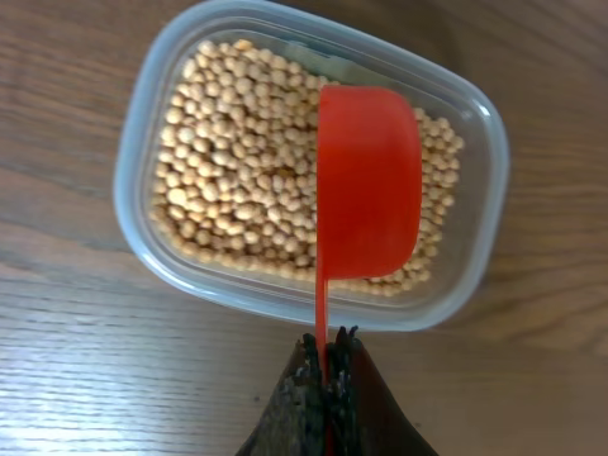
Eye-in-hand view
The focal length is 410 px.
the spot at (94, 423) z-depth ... 8.7 in.
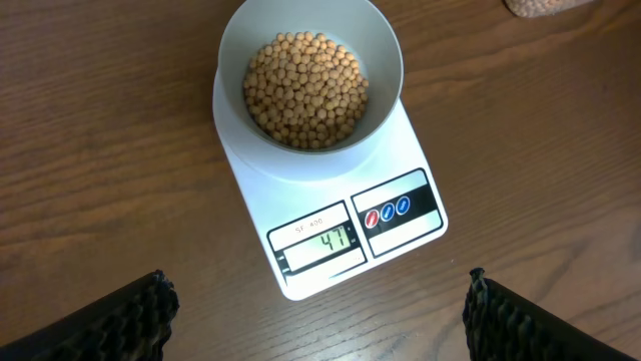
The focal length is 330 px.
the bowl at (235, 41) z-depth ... 8.5 in.
